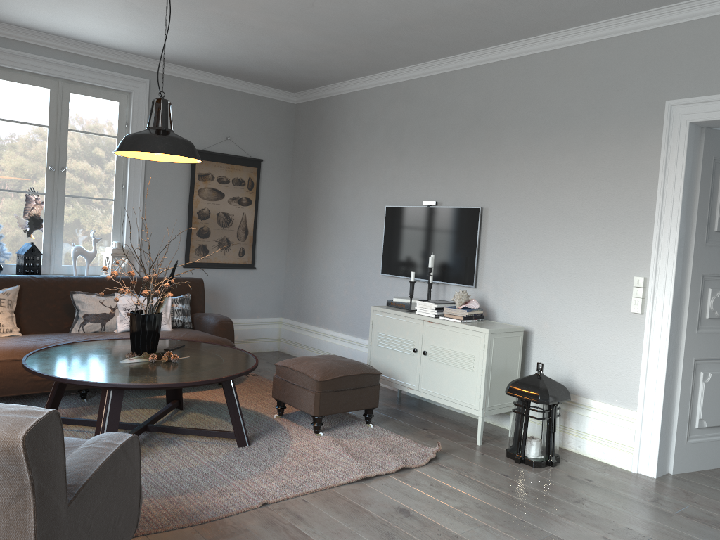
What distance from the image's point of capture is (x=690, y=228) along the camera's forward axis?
12.0 feet

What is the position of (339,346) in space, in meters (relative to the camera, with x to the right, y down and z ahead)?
(-0.19, 0.77, 5.91)

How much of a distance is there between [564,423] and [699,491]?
840 mm

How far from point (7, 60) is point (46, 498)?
446 centimetres

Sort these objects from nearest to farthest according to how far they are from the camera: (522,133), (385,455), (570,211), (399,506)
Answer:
(399,506), (385,455), (570,211), (522,133)

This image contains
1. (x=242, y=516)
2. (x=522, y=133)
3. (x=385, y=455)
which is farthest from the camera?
(x=522, y=133)

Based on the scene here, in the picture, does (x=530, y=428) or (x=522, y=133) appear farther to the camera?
(x=522, y=133)

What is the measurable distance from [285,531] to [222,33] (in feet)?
11.8

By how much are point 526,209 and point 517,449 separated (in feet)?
5.39

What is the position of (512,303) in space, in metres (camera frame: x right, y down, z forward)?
(1.09, 0.27, 4.47)

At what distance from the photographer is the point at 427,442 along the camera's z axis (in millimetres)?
4004

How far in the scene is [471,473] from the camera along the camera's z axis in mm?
3517

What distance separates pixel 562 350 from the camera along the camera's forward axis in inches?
163

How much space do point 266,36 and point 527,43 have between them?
1917 millimetres

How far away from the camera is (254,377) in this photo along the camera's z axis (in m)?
5.36

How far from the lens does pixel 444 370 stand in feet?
13.9

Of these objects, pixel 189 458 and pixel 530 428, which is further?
pixel 530 428

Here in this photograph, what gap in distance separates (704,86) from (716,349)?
1570mm

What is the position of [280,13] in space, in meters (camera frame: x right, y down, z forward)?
(-0.53, -1.69, 4.18)

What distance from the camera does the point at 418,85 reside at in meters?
5.24

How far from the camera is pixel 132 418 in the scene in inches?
158

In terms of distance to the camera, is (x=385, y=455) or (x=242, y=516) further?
(x=385, y=455)

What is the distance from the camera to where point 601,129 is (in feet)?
13.0
